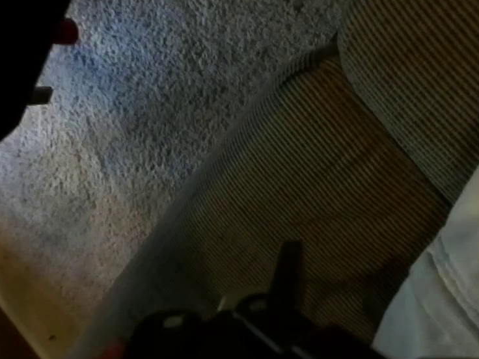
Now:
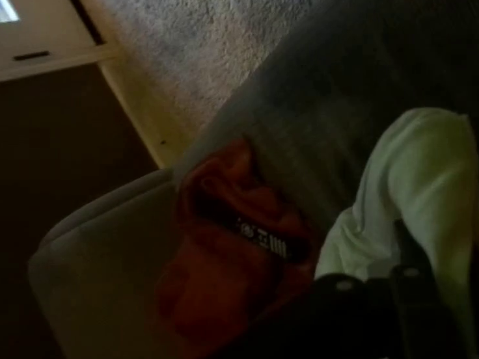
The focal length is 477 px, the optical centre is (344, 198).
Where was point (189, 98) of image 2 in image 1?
[78, 286]
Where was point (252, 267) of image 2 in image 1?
out of view
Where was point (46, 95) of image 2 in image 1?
out of view
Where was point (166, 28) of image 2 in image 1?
[46, 219]
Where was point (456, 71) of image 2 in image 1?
[319, 247]
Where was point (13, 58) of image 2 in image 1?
out of view
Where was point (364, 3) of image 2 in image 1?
[219, 195]
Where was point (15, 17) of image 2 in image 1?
out of view
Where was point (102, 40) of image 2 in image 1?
out of view
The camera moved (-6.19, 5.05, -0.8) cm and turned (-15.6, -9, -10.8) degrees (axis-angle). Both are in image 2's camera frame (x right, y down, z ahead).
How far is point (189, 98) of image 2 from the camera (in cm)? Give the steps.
Same point in image 1: (78, 286)
Lens distortion: small
With the camera's turn undone = (78, 286) rotated by (15.6, 9, 10.8) degrees = (170, 113)
Shift in x = 170 − 189 = -19 px
Pixels from centre = 170 − 344 = -174 px
Depth = (focal length × move right − pixels from centre × move ahead) / shift = (477 × (-6.19) − (-174) × (-0.8)) / (-19) = (-2952.63 − 139.2) / (-19) = -3091.83 / (-19) = 162.7 cm
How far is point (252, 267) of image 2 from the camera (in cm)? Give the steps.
Same point in image 1: out of view, so can't triangulate
Depth ≈ 80.3 cm
